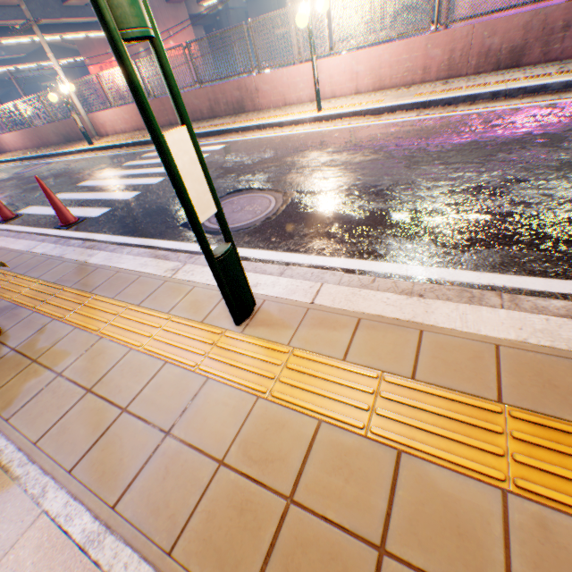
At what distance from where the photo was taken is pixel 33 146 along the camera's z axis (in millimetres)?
17031

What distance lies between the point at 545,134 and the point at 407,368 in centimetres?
458

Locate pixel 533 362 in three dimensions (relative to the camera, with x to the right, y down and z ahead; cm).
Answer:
(115, 35, 133)

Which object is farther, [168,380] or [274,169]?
[274,169]

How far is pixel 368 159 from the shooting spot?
180 inches

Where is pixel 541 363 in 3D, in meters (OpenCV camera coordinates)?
(1.17, 0.36, 1.32)

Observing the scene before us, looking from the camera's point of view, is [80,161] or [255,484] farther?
[80,161]

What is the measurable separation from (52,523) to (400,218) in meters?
3.28

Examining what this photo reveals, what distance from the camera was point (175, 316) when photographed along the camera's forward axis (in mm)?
2113

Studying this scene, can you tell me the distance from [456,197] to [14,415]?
13.4ft

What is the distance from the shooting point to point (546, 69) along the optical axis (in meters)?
6.07

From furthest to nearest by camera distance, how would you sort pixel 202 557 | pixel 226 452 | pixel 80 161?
pixel 80 161, pixel 226 452, pixel 202 557

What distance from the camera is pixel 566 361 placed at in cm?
130

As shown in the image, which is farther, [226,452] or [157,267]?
[157,267]

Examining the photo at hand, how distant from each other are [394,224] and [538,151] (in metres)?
2.37

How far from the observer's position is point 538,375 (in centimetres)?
128

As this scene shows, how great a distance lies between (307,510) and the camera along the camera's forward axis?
42.1 inches

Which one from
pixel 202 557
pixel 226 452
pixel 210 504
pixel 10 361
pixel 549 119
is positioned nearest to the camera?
pixel 202 557

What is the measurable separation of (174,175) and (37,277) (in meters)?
2.92

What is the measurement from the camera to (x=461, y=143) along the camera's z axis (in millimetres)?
4289

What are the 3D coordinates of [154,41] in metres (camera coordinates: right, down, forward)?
(-0.52, -0.96, 1.13)

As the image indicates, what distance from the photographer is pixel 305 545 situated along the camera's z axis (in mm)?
995

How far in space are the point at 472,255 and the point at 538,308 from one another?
661mm
